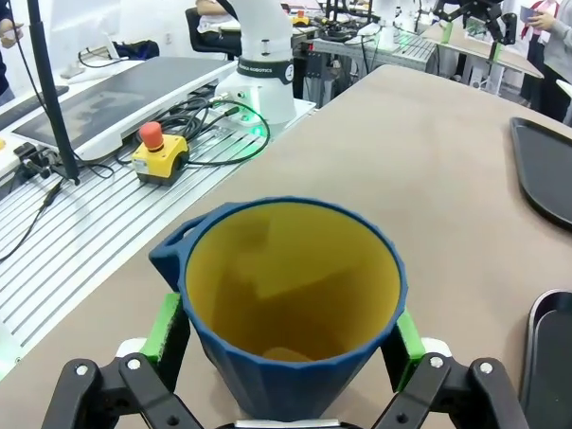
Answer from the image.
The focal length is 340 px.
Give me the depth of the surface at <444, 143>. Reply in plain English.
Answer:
Depth: 45 cm.
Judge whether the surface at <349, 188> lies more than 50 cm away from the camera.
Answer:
No
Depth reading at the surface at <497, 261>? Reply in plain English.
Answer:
About 28 cm from the camera.
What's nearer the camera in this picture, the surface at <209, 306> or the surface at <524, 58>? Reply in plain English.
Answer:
Closer: the surface at <209, 306>
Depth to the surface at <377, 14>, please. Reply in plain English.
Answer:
That's 153 cm.
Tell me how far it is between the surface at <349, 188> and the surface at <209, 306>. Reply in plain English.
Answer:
That's roughly 25 cm.
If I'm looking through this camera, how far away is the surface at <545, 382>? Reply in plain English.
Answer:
The surface at <545, 382> sits about 18 cm away.
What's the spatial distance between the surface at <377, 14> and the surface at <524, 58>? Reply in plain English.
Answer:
That's roughly 87 cm.
